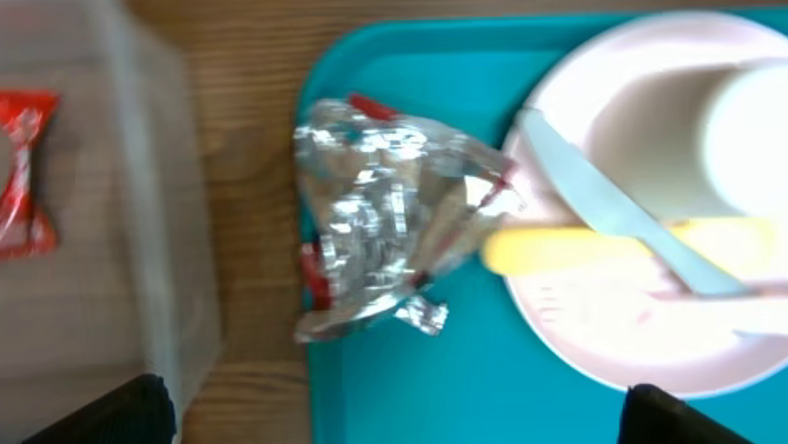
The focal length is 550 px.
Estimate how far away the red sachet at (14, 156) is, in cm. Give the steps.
Physical size ≈ 8.5 cm
Opposite edges: (14, 90), (14, 256)
Size in the image = 256 - 90 = 166 px
Depth = focal length × physical size / size in the image = 550 × 8.5 / 166 = 28.2 cm
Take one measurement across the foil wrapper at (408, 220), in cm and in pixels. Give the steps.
Physical size ≈ 10.7 cm
Opposite edges: (407, 115), (409, 322)
Size in the image = √((409 - 407)² + (322 - 115)²) = 207 px
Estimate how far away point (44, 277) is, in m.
0.283
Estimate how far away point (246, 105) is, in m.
0.276
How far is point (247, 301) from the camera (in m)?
0.287
